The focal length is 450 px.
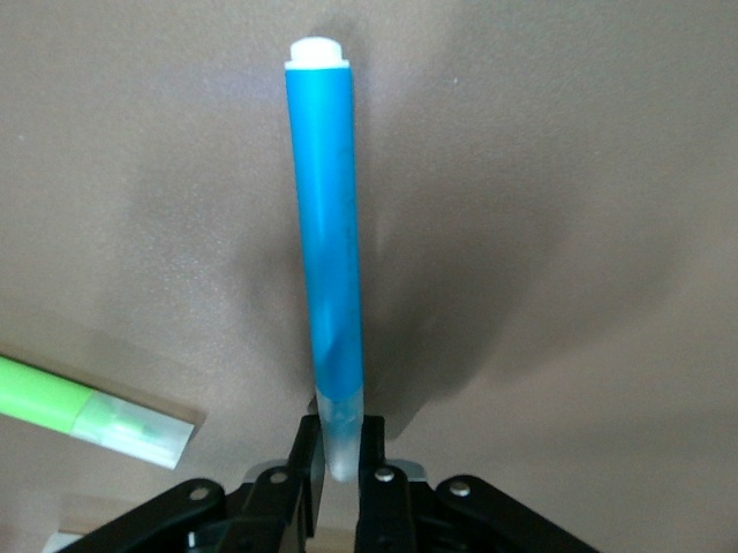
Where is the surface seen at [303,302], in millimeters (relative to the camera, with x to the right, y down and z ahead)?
(-21, 7, 138)

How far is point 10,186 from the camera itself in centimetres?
12.1

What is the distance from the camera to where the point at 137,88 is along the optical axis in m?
0.112

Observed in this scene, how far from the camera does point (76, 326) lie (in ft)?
0.457

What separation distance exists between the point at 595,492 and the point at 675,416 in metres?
0.044

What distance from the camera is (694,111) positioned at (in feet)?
0.386

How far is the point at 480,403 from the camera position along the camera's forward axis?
157 mm

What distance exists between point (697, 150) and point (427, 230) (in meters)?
0.077

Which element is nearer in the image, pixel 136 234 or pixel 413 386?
pixel 136 234

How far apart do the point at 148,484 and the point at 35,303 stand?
79 mm

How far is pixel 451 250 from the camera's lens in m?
0.132

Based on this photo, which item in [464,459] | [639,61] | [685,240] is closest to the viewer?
[639,61]

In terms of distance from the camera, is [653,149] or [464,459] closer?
[653,149]

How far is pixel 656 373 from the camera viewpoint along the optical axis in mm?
154

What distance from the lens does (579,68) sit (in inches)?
4.44

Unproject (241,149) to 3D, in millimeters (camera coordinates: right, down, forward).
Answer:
(-35, -34, 118)

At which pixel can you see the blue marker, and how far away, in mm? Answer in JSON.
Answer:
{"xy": [328, 242], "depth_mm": 102}
